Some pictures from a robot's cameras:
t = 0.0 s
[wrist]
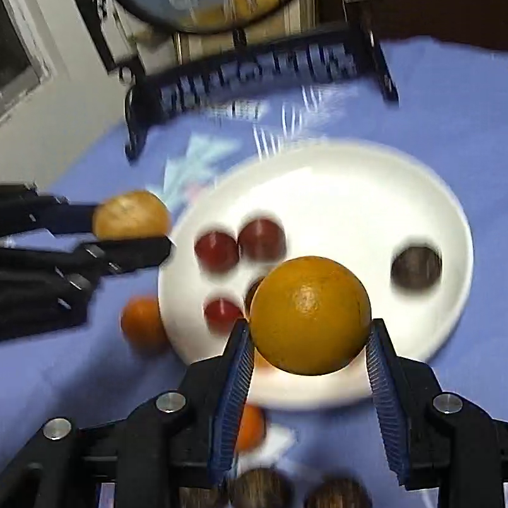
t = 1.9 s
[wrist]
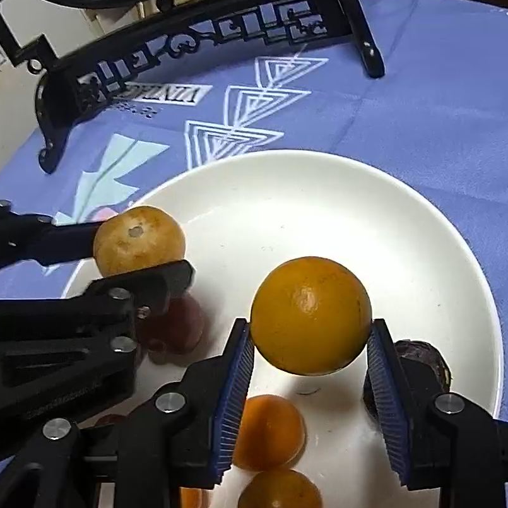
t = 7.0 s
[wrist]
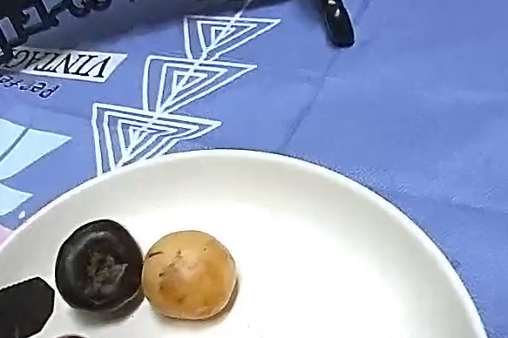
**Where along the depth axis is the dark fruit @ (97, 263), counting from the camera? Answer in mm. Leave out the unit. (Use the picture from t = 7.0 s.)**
234

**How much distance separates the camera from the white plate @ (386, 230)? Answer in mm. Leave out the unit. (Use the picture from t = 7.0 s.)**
231

